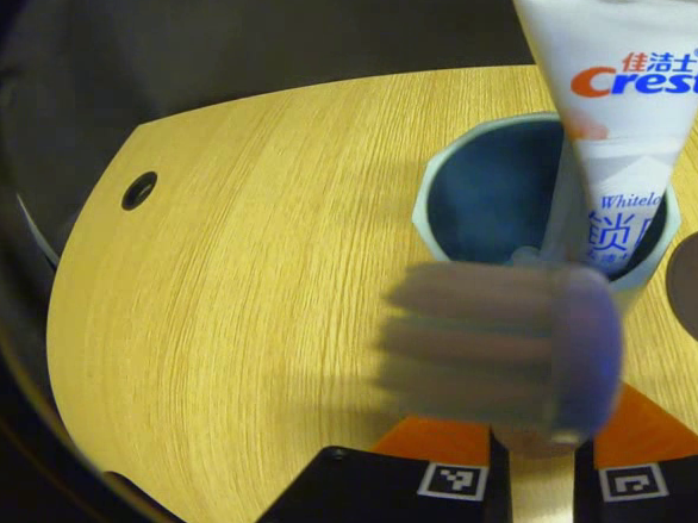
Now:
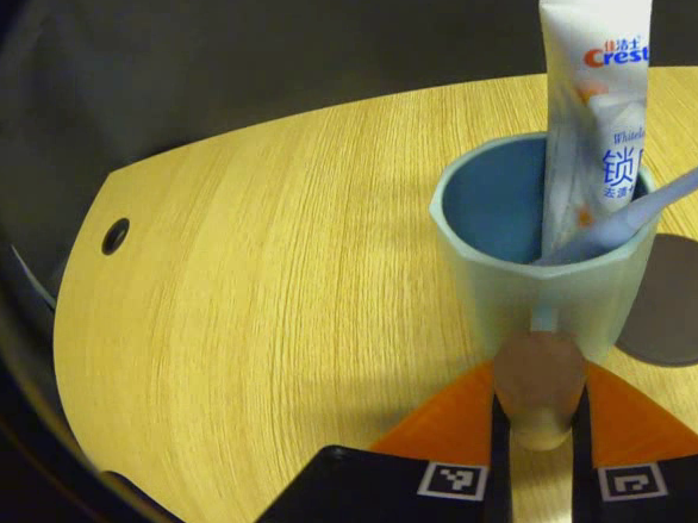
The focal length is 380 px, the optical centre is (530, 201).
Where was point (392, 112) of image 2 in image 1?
[462, 85]
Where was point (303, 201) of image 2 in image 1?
[359, 165]
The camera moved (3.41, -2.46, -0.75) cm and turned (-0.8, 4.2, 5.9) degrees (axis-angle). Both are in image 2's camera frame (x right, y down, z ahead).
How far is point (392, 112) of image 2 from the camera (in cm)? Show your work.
In image 1: (462, 85)
Lens distortion: too large to triangulate
Depth ~ 37.8 cm
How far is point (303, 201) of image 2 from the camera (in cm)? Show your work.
In image 1: (359, 165)
Lens distortion: too large to triangulate
Depth ~ 31.9 cm
